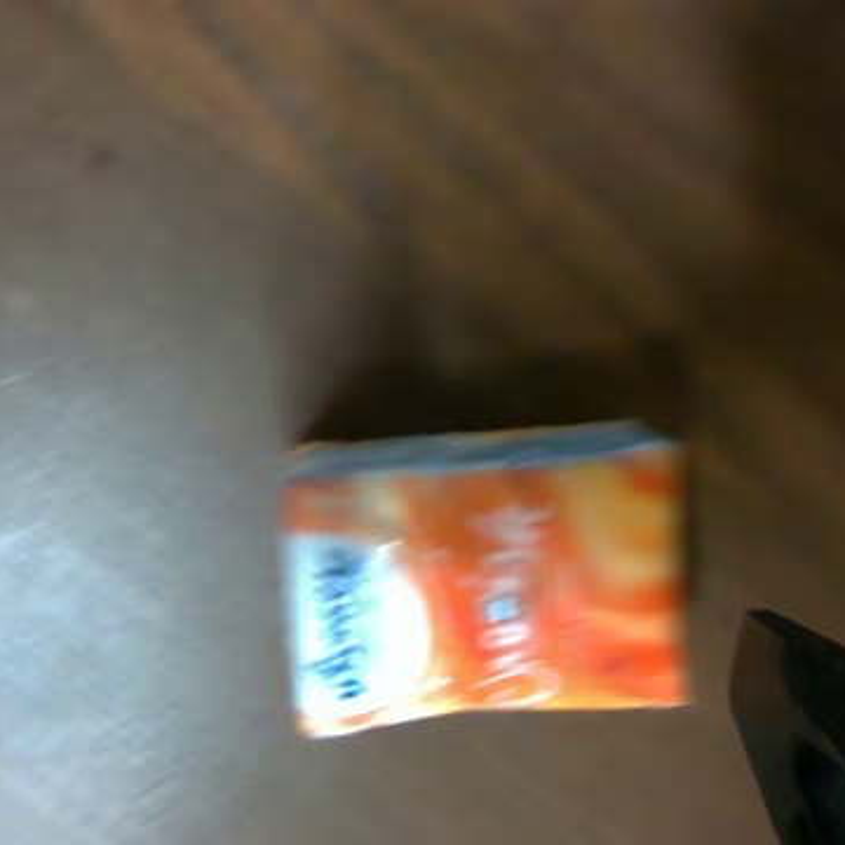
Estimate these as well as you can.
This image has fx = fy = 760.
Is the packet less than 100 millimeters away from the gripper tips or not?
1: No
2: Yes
2
